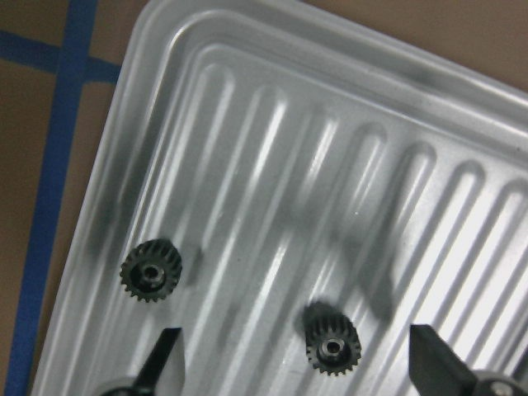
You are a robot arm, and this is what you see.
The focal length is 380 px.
the ribbed metal tray at (247, 99) offset from gripper (L/R) ... 19 mm left
Camera frame vertical offset sign from the gripper axis for the ribbed metal tray at (247, 99) ... Up
